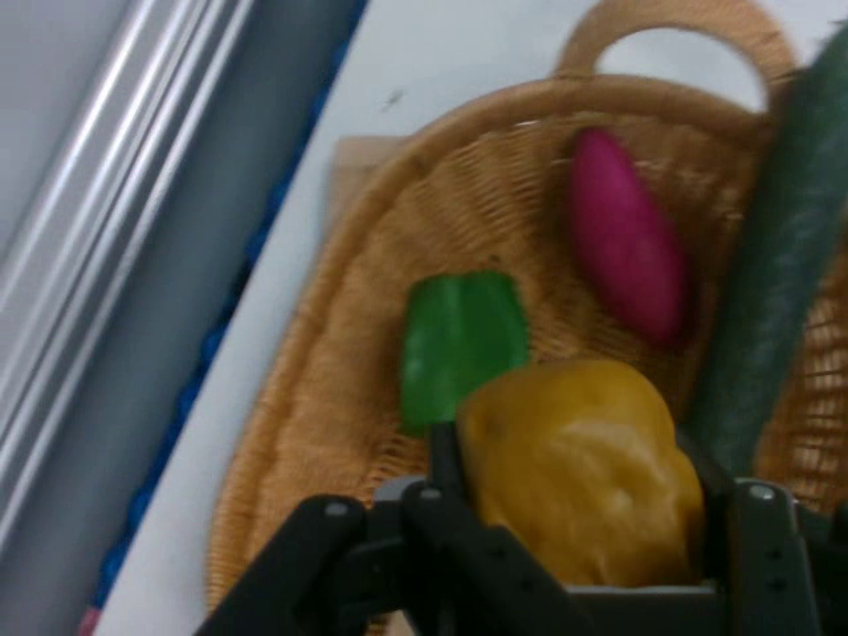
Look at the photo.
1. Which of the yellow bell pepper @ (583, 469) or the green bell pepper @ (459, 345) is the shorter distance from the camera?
yellow bell pepper
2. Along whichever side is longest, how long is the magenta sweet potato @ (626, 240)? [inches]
3.9
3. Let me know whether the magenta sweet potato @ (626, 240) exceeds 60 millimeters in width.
no
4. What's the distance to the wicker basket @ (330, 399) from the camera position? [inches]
15.8
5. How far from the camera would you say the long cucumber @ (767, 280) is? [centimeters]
32.1
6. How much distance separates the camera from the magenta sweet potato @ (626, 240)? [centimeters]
37.9
